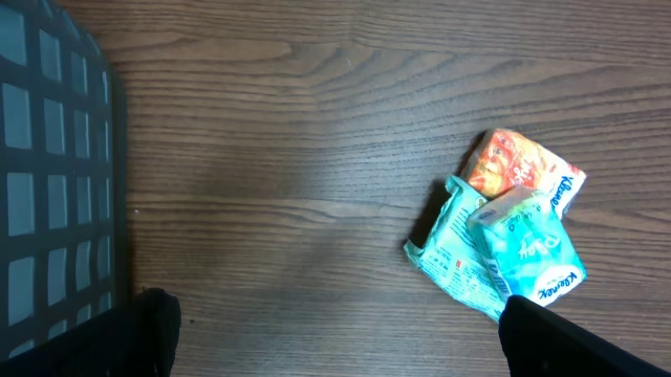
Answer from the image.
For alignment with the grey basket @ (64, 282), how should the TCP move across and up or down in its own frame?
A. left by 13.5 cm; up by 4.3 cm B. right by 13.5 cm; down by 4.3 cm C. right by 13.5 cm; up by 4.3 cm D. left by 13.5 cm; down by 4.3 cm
D
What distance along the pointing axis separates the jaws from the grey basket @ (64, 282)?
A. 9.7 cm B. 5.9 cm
B
